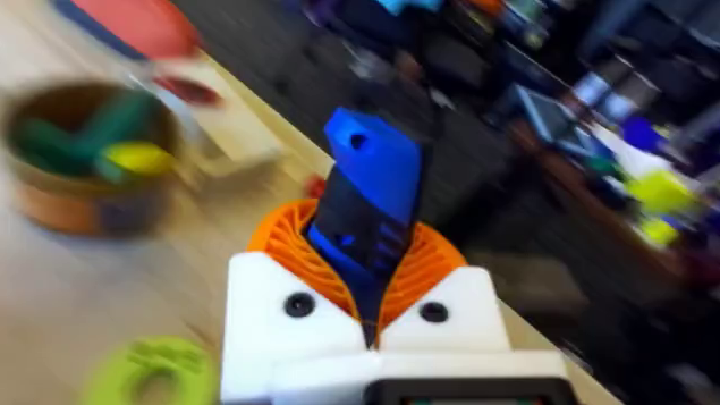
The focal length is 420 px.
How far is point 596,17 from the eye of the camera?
2948 mm

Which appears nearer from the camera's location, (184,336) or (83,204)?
(83,204)

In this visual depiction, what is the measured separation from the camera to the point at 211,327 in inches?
15.46

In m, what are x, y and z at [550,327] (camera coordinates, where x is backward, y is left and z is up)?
(-2.070, -0.953, -0.625)

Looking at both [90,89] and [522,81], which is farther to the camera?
[522,81]

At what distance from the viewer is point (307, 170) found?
1.959ft

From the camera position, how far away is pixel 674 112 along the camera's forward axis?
77.45 inches

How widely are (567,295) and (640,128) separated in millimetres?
867

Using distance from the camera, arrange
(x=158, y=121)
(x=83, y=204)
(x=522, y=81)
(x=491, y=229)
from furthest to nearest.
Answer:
(x=522, y=81) > (x=491, y=229) > (x=158, y=121) > (x=83, y=204)

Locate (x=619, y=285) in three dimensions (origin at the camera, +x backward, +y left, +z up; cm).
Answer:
(-262.3, -165.3, -52.8)

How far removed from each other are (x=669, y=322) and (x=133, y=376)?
281.2 cm

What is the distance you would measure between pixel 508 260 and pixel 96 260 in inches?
73.71

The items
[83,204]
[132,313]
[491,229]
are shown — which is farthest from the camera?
[491,229]

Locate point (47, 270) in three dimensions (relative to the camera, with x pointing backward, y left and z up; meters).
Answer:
(-0.359, 0.268, -0.058)

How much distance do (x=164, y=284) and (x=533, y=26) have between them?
138.34 inches

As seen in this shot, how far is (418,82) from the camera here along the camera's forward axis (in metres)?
2.937

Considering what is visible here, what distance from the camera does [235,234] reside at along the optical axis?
0.470 meters

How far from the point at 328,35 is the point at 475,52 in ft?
3.463

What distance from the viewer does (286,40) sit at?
2.684 meters

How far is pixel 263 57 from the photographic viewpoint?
2438 mm

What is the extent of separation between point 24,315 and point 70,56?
361mm

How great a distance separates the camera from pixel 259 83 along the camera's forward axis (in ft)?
7.379

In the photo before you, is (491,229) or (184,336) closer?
(184,336)
